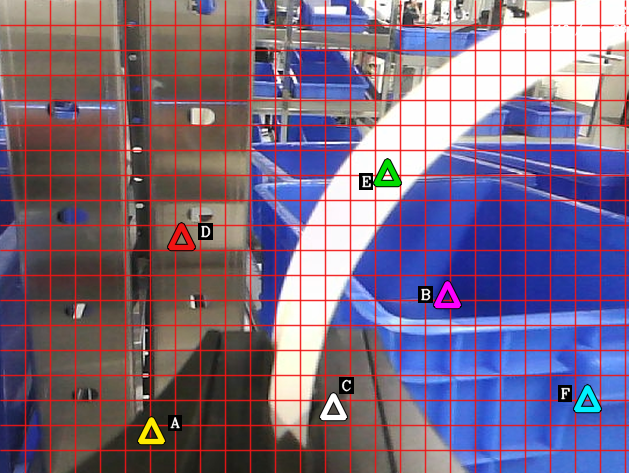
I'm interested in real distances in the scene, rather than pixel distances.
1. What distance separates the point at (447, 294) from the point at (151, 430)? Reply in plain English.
Around 71.0cm, point to point.
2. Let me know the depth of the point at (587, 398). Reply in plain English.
Roughly 31.8cm.
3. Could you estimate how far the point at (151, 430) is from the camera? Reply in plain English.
8.2cm or so.
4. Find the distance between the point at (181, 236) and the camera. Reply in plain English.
Its depth is about 27.5cm.
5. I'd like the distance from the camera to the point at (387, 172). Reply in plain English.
9.4cm.
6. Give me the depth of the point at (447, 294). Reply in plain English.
That's 76.3cm.
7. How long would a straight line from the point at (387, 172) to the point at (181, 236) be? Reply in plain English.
About 19.6cm, straight-line.
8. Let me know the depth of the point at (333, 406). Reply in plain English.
That's 8.9cm.
